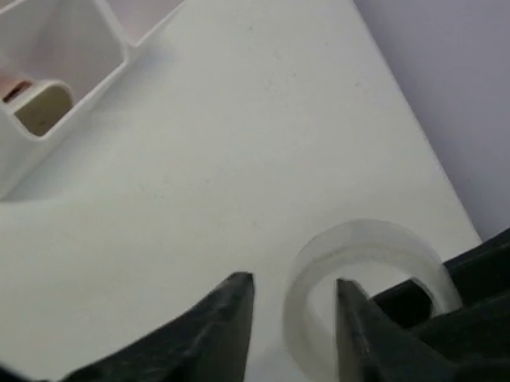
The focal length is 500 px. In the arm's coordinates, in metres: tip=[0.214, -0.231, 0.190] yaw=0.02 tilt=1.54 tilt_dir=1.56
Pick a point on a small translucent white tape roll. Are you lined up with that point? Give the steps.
Small translucent white tape roll: at (357, 241)
Where the gripper would land, going straight down: (290, 288)
Error right in the picture: about -0.002 m
Error up in the picture: about 0.002 m
Picture right, in the arm's axes = (cos(yaw), sin(yaw)) = (cos(0.02), sin(0.02)) = (1.000, 0.020)
Picture up, in the arm's axes = (-sin(yaw), cos(yaw)) = (-0.020, 1.000)
Move = error right * picture right + error up * picture up = -0.002 * (1.000, 0.020) + 0.002 * (-0.020, 1.000) = (-0.002, 0.002) m
Target = tip + move = (0.214, -0.231) + (-0.002, 0.002) = (0.212, -0.229) m
Distance to move = sqrt((-0.002)^2 + 0.002^2) = 0.003 m
Lined up (within 0.02 m)? 0.003 < 0.02, so yes
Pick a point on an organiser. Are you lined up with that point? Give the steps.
Organiser: at (29, 17)
Where the gripper would land, going straight down: (290, 288)
Error right in the picture: about -0.098 m
Error up in the picture: about 0.160 m
Picture right, in the arm's axes = (cos(yaw), sin(yaw)) = (cos(0.02), sin(0.02)) = (1.000, 0.020)
Picture up, in the arm's axes = (-sin(yaw), cos(yaw)) = (-0.020, 1.000)
Move = error right * picture right + error up * picture up = -0.098 * (1.000, 0.020) + 0.160 * (-0.020, 1.000) = (-0.101, 0.158) m
Target = tip + move = (0.214, -0.231) + (-0.101, 0.158) = (0.113, -0.073) m
Distance to move = sqrt((-0.101)^2 + 0.158^2) = 0.188 m
Lined up (within 0.02 m)? 0.188 >= 0.02, so no
